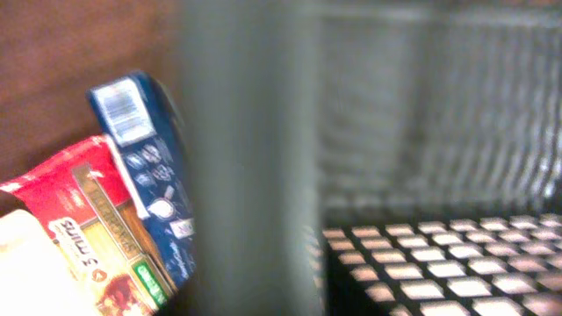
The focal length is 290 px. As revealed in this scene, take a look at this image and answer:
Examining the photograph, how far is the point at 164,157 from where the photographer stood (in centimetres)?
23.4

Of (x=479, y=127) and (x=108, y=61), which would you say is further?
(x=479, y=127)

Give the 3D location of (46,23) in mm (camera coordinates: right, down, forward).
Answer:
(-234, -135, 281)

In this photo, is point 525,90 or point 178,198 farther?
point 525,90

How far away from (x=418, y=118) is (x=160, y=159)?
0.866 ft

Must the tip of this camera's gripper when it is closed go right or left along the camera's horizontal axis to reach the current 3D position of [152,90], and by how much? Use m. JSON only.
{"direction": "left", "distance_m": 0.105}

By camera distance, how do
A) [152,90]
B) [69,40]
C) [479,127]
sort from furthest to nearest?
[479,127]
[69,40]
[152,90]

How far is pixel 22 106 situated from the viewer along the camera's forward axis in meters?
0.28

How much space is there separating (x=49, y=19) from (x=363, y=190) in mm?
365

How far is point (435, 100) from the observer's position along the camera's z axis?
31.1 cm

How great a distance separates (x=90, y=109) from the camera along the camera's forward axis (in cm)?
29.2

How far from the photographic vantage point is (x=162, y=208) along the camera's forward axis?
0.24 meters

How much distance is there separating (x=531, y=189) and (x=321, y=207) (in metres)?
0.26

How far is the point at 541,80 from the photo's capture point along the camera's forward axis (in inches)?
12.87

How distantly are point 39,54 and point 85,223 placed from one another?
0.574ft

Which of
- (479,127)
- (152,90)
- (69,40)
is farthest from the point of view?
(479,127)

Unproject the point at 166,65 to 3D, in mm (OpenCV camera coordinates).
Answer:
(-121, -98, 299)

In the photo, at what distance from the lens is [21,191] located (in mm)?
264

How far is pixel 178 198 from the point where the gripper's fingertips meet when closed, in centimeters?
16.7

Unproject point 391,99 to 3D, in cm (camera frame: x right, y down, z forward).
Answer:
(11.7, -6.3, 30.4)

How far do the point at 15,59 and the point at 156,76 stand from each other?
5.29 inches

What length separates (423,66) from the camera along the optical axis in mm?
306

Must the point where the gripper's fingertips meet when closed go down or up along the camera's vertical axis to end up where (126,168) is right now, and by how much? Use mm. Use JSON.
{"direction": "up", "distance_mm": 26}

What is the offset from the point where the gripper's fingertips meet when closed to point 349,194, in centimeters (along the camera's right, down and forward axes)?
(7.3, 0.5, 21.0)

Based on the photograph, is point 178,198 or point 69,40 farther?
point 69,40

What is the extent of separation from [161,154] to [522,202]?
1.321 feet

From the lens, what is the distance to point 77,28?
0.935ft
